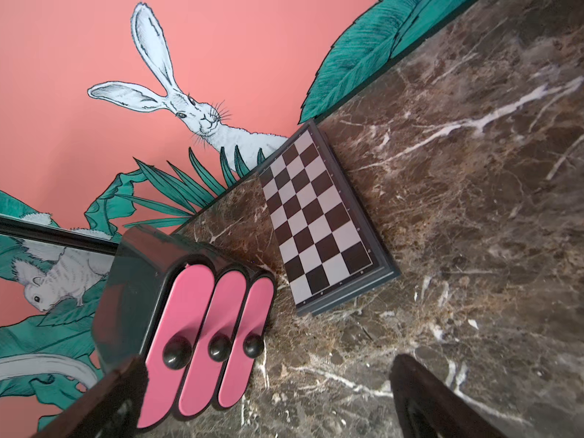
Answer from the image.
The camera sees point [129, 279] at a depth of 29.4 centimeters.
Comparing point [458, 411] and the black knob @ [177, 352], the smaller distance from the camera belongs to point [458, 411].
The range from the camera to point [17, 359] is 47.0 centimeters.
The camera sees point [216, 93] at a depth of 38.6 centimeters.
